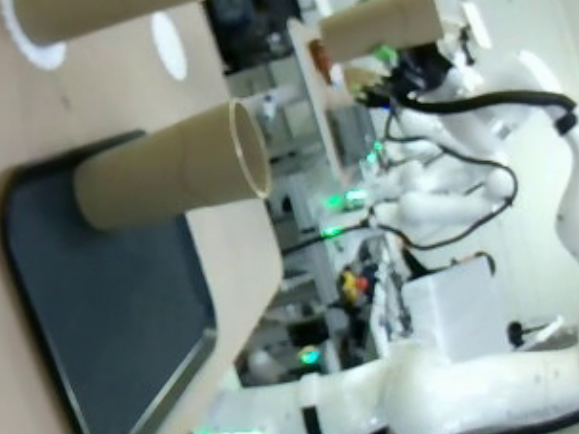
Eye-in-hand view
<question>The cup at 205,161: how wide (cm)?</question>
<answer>7 cm.</answer>
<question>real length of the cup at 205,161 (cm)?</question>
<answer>17 cm.</answer>
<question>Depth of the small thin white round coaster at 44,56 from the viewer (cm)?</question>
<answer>62 cm.</answer>
